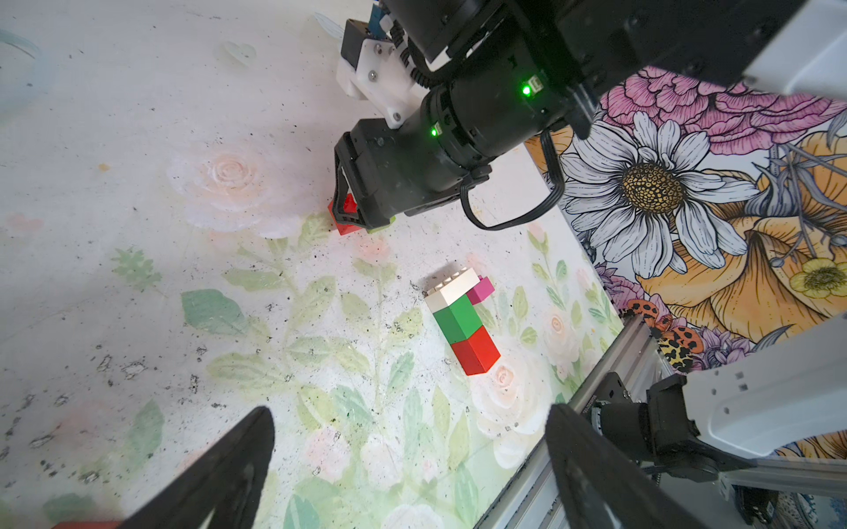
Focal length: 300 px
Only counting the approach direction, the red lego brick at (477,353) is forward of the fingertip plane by 17.9 centimeters.
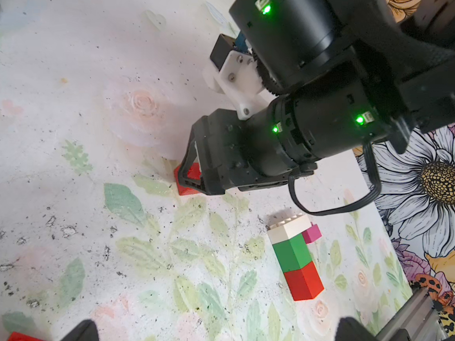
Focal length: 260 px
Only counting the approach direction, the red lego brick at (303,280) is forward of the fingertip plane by 19.6 centimeters.
